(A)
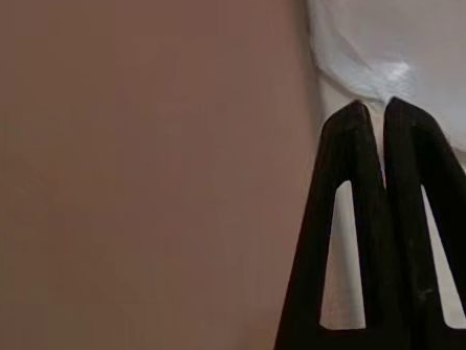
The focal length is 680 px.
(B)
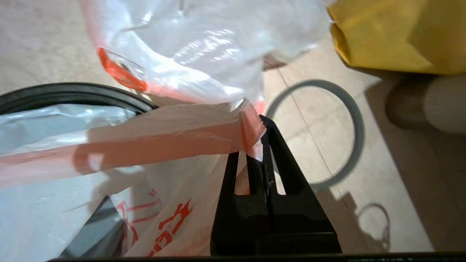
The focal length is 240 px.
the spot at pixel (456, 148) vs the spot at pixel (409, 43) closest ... The spot at pixel (409, 43).
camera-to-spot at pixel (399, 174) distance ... 24 in.
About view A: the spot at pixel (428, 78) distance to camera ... 28 in.
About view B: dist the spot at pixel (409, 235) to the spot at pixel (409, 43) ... 19 in.
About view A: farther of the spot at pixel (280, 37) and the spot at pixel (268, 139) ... The spot at pixel (280, 37).
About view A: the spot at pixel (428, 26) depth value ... 25 in.
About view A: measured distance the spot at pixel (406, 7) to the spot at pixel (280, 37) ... 5 in.
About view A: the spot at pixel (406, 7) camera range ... 25 in.
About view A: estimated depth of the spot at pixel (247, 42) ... 23 in.
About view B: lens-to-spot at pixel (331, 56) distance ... 22 in.
